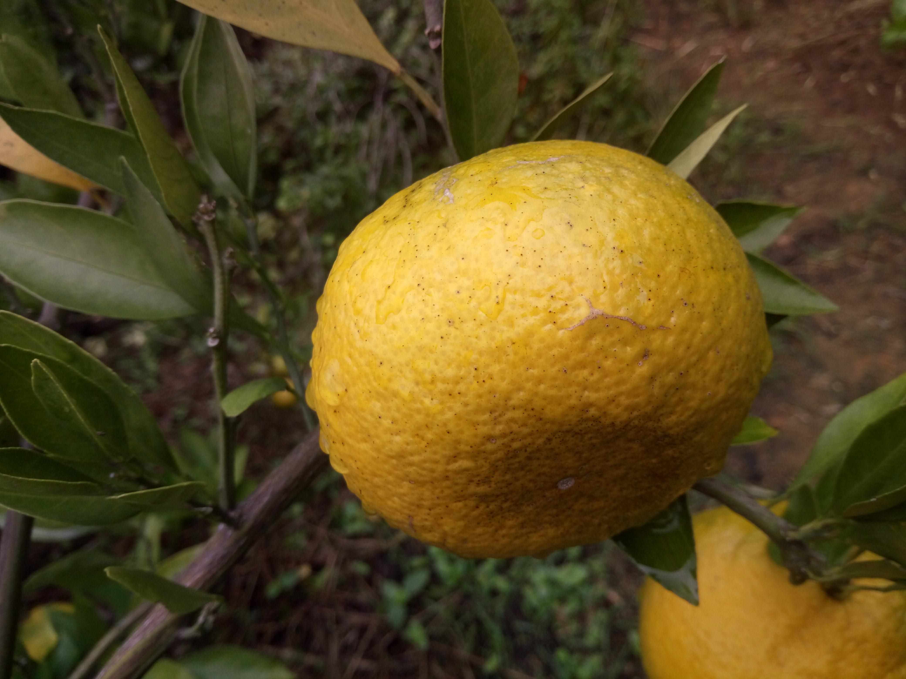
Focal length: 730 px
The green leaf at (154, 140) and the yellow citrus fruit at (534, 348): which one is nearer to the camera? Reply in plain English.
The nearer one is the yellow citrus fruit.
Could you estimate how far the point at (604, 420) is from the camera? Reply in plain English.
Roughly 4.6 in from the viewpoint.
What is the true 3D distance from the yellow citrus fruit at (534, 348) to the green leaf at (154, 140)? Reply in plain English.
My estimate is 3.3 in.
Would you say the point at (572, 366) sits under 2.2 in away from the camera?
No.
So is the point at (375, 259) further from the camera than 8.1 in, would you say?
No.
Quick one: depth of the point at (53, 145)? Reply in plain English.
Looks like 5.9 in.
